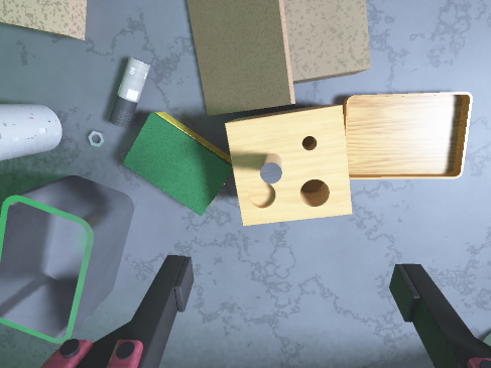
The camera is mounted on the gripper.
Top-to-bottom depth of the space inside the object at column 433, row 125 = 0.5 inches
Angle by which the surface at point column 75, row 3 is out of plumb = 0 degrees
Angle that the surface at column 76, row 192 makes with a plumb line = 0 degrees
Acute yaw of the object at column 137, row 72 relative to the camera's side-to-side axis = 66 degrees
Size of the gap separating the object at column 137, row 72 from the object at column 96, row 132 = 0.8 inches
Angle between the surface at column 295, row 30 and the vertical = 90 degrees
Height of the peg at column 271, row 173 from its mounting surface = 1.4 inches
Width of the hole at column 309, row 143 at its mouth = 0.5 inches
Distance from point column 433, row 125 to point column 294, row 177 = 6.3 inches
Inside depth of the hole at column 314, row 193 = 1.5 inches
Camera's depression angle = 73 degrees
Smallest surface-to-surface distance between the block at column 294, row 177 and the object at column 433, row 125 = 0.3 inches
